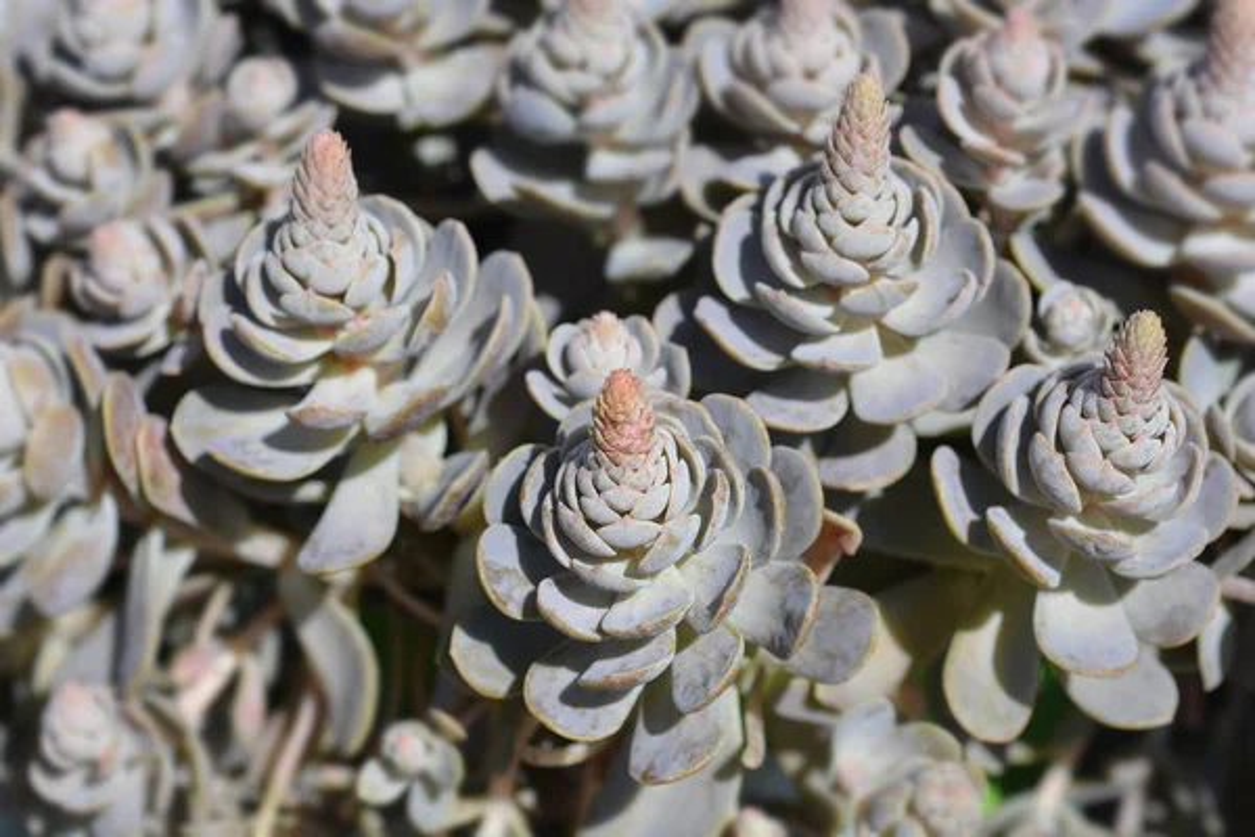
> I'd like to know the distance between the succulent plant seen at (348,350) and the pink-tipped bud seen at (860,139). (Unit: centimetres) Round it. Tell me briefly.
13 centimetres or so.
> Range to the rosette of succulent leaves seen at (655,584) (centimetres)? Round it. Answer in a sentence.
I'd estimate 47 centimetres.
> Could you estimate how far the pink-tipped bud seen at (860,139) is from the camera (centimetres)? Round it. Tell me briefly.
47 centimetres, roughly.
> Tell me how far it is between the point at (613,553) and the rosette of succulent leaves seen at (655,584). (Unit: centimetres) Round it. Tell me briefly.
roughly 2 centimetres
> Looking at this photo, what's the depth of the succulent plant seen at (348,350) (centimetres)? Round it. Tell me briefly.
About 50 centimetres from the camera.
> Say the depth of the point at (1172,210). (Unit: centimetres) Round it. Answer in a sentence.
The point at (1172,210) sits about 53 centimetres away.
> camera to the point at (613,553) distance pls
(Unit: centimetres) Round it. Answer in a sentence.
It's about 46 centimetres away.
